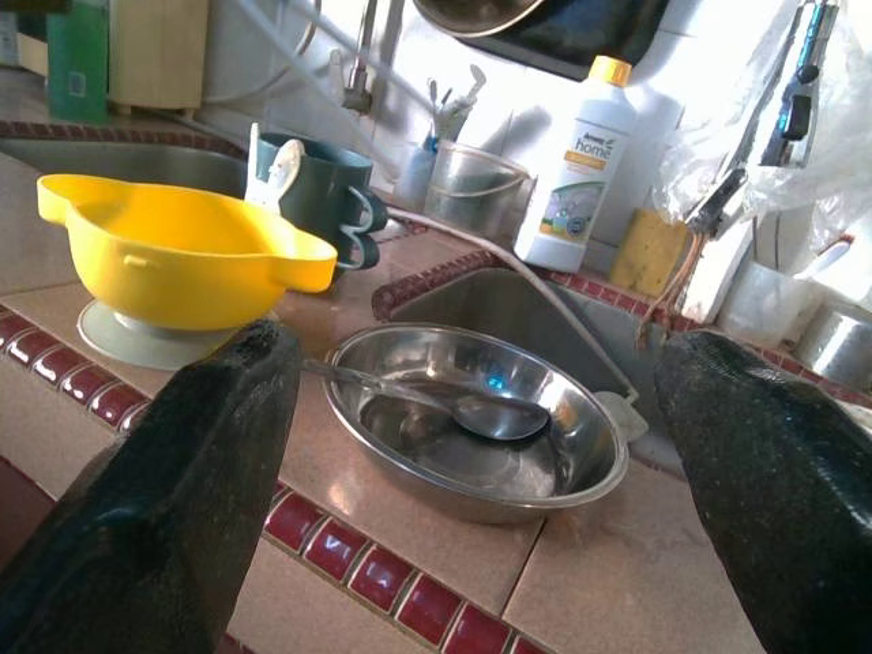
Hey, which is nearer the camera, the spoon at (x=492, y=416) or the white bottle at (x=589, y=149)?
The spoon
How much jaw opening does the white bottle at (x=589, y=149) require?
70 mm
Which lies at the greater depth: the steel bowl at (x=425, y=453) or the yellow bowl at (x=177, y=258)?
The steel bowl
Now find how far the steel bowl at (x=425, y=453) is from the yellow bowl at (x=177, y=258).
147 mm
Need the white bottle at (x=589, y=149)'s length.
231 mm
